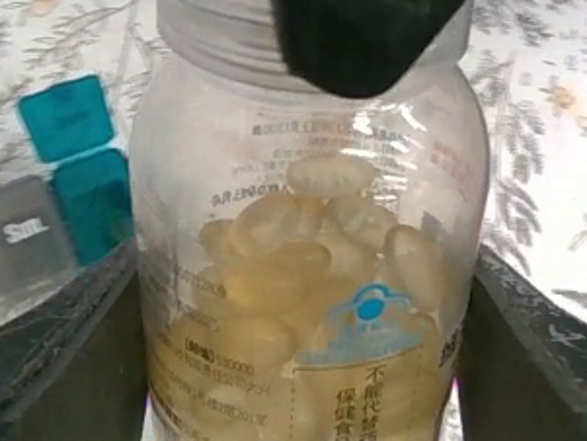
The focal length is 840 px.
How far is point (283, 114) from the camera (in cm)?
9.8
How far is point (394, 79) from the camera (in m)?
0.08
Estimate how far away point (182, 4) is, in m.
0.10
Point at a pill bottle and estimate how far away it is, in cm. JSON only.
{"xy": [309, 190], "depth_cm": 10.0}
